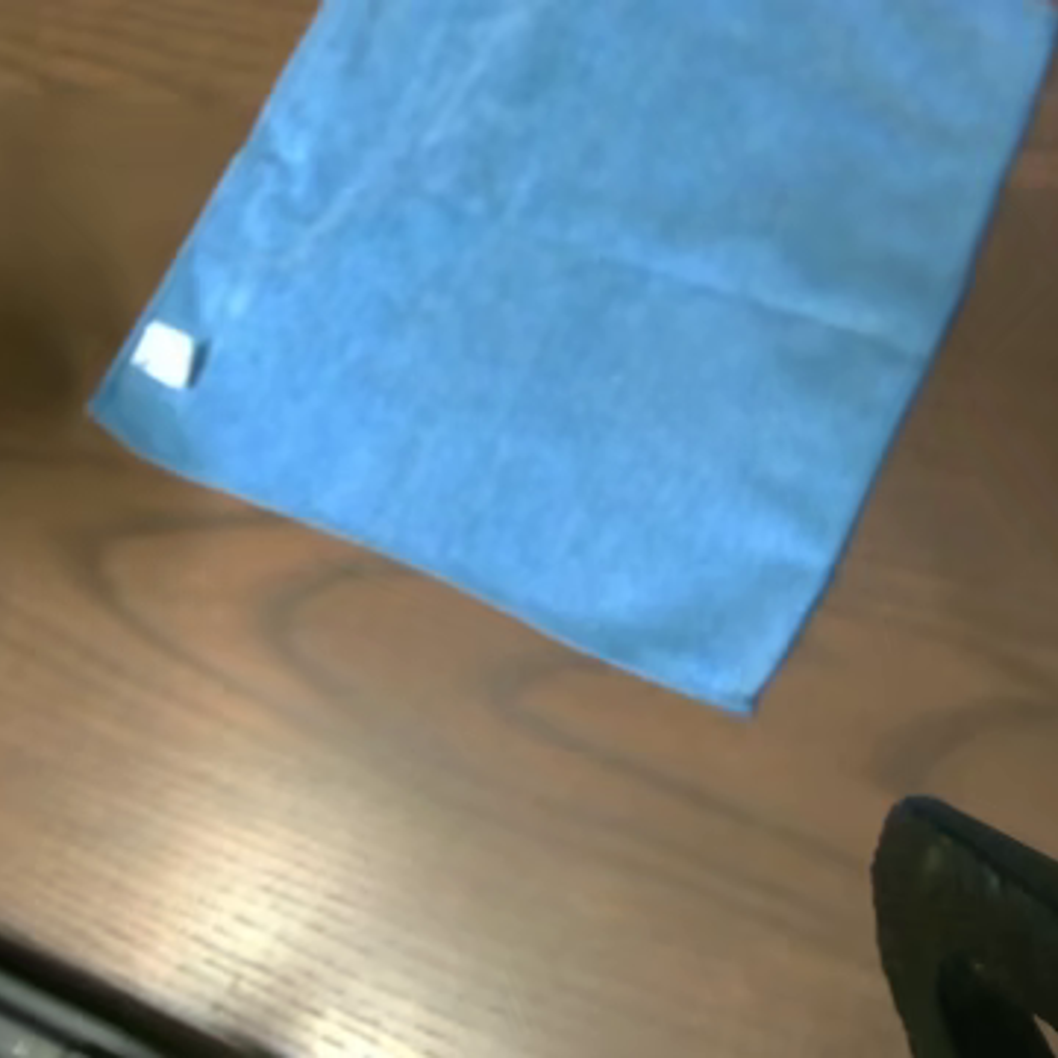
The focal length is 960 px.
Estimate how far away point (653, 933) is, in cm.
32.4
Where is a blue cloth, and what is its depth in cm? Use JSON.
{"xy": [565, 283], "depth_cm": 38.2}
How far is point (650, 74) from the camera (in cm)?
39.0
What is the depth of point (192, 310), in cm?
42.9
